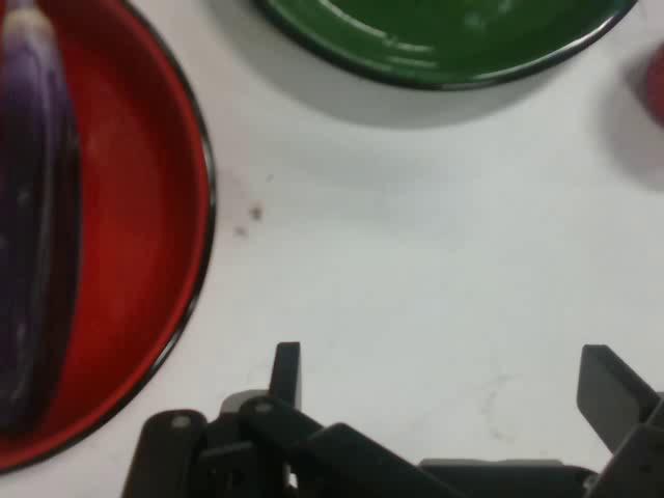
Relative to the camera, is the spot at column 282, row 425 farther off than the spot at column 163, row 338?
A: Yes
B: No
B

How far apart, point to point, are the spot at column 45, row 258 and the spot at column 458, row 39?
A: 0.213 m
B: 0.436 m
A

camera to the spot at column 458, row 39 distance pls
A: 0.303 m
B: 0.574 m
A

What is the direct line distance between the spot at column 163, row 338 and the spot at column 29, row 200?
A: 0.082 m
B: 0.165 m
A

Report the depth value at the spot at column 45, row 258.
A: 0.167 m
B: 0.268 m
B

Where along the depth axis is the spot at column 417, row 67, counting from the camera?
A: 0.286 m
B: 0.420 m
A

